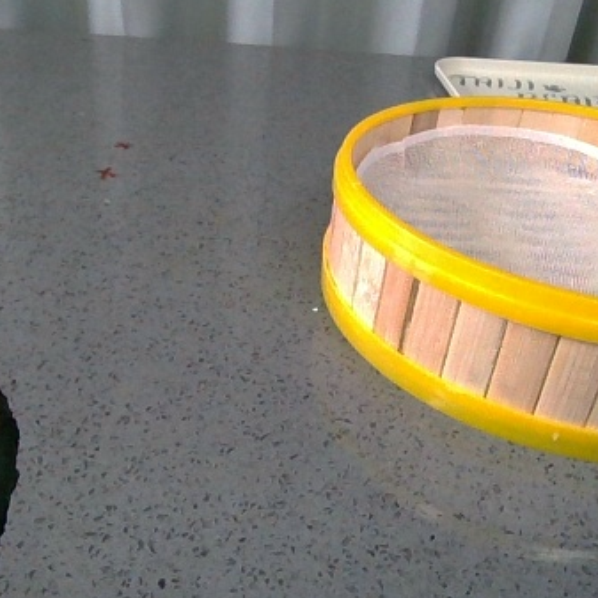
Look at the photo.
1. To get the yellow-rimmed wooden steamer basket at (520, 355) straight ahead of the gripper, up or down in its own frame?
down
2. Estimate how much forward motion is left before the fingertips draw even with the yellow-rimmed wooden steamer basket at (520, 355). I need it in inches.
approx. 5.0 inches
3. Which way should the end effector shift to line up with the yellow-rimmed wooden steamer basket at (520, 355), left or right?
right
